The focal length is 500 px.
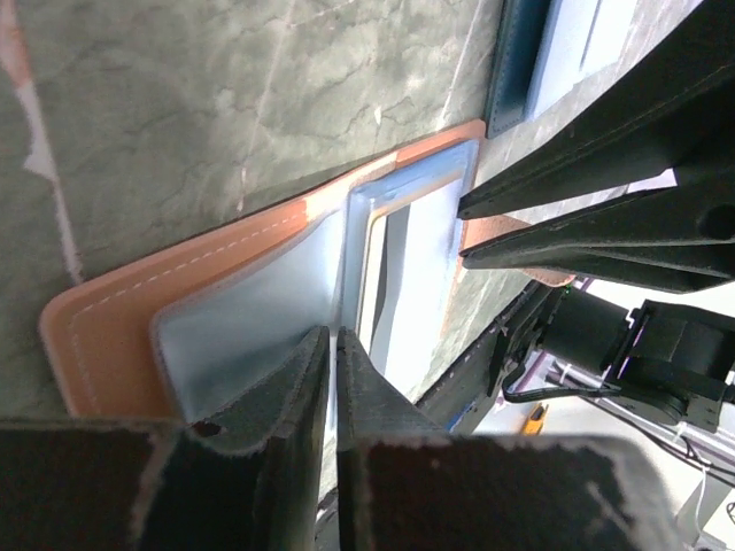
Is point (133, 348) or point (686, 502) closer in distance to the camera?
point (133, 348)

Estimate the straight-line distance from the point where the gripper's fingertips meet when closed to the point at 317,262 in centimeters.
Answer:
2.8

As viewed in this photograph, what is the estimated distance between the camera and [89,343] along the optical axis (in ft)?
0.280

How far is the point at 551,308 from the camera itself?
1.353 feet

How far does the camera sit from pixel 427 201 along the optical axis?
0.536ft

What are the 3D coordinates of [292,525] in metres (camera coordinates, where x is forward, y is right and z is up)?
(0.076, -0.012, -0.039)

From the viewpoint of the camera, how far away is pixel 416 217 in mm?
161

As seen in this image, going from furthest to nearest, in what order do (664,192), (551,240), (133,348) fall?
(551,240) > (664,192) > (133,348)

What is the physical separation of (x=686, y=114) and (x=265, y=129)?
0.105m

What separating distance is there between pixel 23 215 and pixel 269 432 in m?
0.048

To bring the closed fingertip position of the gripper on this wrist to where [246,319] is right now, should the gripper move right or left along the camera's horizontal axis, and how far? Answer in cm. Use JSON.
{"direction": "left", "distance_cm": 1.8}

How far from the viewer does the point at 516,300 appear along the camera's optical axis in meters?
0.373

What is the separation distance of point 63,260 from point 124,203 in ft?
0.044

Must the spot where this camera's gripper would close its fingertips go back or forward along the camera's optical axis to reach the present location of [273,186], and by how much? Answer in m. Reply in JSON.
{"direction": "back", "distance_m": 0.038}

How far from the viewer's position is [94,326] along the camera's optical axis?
0.085 meters

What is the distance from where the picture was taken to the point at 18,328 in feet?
0.249

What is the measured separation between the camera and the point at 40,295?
0.077m

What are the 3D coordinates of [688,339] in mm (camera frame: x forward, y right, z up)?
(365, 234, -46)

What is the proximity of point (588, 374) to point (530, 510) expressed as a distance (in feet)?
1.509

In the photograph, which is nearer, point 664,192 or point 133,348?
point 133,348

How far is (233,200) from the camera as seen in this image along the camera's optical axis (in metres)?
0.103

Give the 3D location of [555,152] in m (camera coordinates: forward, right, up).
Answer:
(0.149, 0.056, 0.037)

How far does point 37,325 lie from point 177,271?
2.6 centimetres

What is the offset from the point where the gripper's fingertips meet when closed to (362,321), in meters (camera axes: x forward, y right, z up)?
(0.010, 0.009, 0.004)

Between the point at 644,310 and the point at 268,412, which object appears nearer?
the point at 268,412

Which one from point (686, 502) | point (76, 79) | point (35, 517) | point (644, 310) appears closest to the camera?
point (35, 517)

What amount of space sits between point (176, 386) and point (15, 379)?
3.1 centimetres
